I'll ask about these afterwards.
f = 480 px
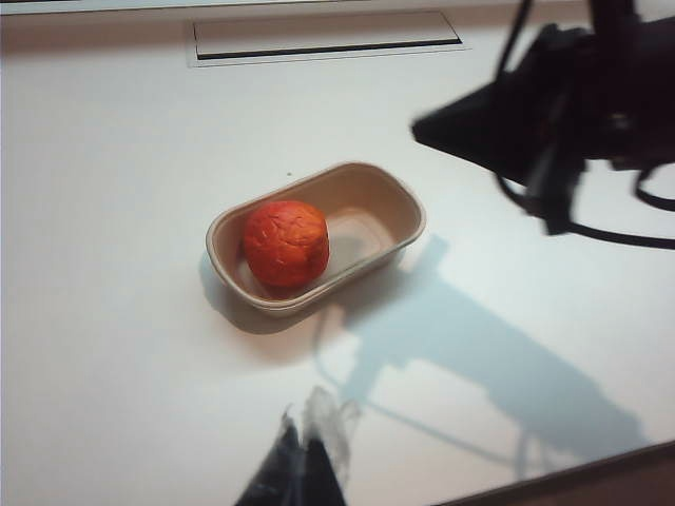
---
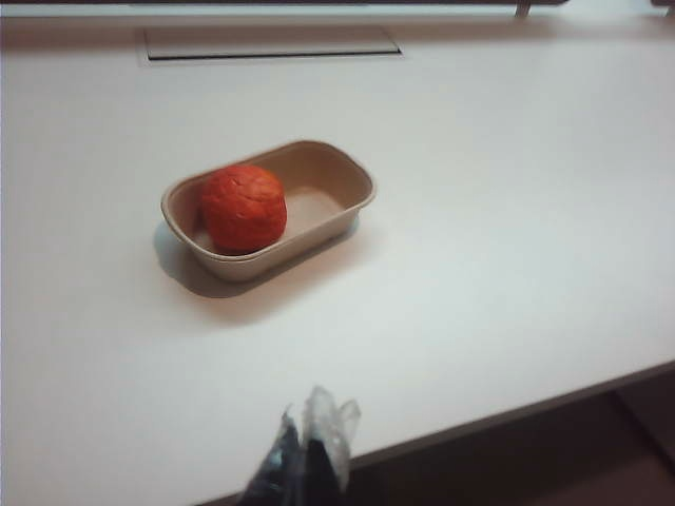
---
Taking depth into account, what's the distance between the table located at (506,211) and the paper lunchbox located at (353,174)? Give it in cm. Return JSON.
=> {"value_cm": 17.9}
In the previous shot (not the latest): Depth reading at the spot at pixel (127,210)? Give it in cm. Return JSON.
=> {"value_cm": 47.1}
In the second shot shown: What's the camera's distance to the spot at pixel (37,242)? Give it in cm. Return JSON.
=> {"value_cm": 41.5}
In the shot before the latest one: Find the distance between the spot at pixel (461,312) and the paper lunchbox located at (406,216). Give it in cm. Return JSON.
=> {"value_cm": 10.1}
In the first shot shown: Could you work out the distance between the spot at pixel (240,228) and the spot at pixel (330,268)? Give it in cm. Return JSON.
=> {"value_cm": 9.0}
